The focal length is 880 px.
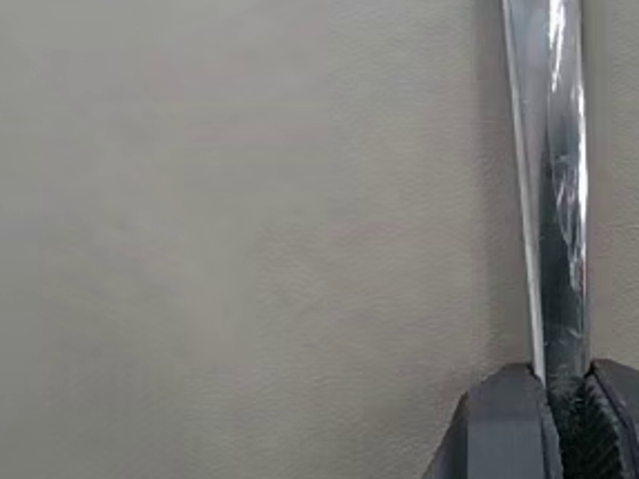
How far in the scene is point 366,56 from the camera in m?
0.114

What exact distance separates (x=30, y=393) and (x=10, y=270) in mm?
16

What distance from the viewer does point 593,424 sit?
82mm

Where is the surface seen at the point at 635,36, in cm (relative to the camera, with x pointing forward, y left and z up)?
(10.7, -3.9, 2.5)

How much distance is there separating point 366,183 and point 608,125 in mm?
30

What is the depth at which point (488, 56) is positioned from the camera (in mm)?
111

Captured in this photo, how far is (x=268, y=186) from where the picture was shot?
0.113 meters

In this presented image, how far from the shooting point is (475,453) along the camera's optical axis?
72 millimetres

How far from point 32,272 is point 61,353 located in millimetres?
11

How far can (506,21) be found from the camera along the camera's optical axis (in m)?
0.111

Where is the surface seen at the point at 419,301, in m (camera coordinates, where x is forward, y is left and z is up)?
(0.105, -0.012, -0.007)

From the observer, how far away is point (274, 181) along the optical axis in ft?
0.369

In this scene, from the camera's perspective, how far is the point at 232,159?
0.114 metres

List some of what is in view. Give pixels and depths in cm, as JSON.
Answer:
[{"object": "spoon", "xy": [548, 128], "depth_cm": 10.6}]
